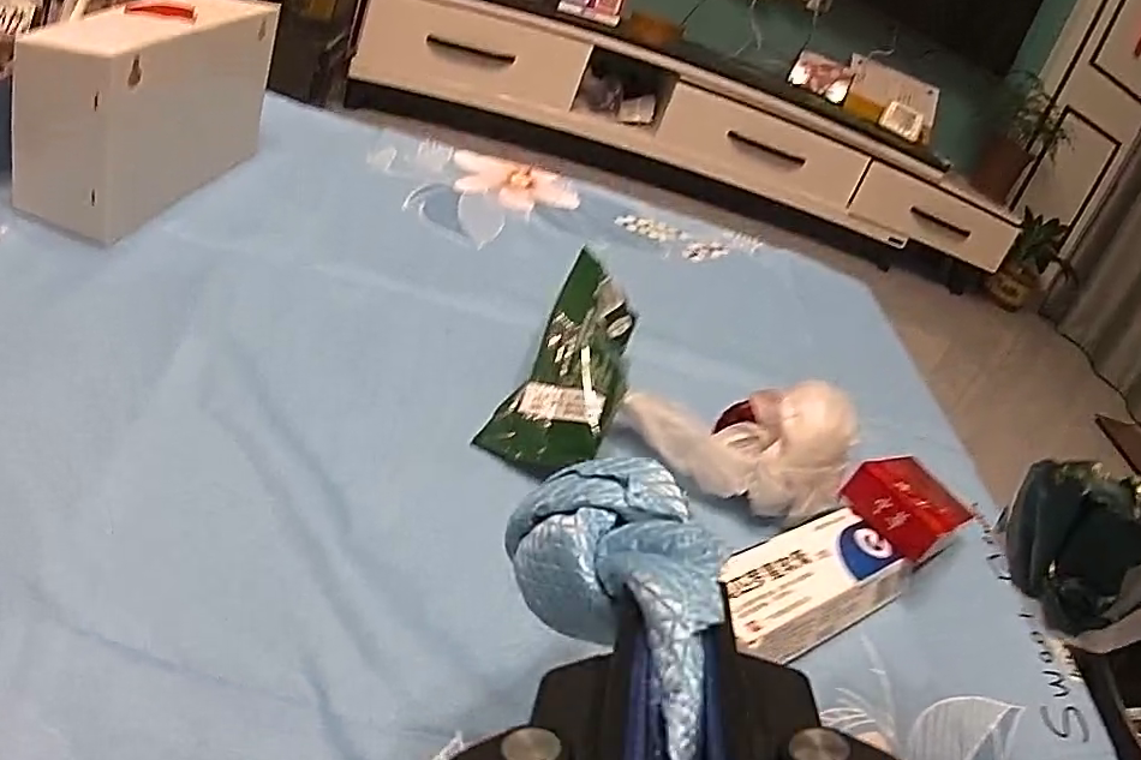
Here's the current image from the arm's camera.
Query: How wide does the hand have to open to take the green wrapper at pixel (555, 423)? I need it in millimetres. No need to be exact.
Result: The estimated width of the green wrapper at pixel (555, 423) is 46 mm.
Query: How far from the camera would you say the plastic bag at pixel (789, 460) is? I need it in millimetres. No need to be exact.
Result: The plastic bag at pixel (789, 460) lies at roughly 351 mm from the camera.
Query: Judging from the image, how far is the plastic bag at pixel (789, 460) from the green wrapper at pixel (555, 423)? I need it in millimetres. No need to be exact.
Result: A string stretched from the plastic bag at pixel (789, 460) to the green wrapper at pixel (555, 423) would measure 112 mm.
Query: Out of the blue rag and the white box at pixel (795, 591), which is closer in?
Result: Checking the blue rag against the white box at pixel (795, 591), the one with less depth is the blue rag.
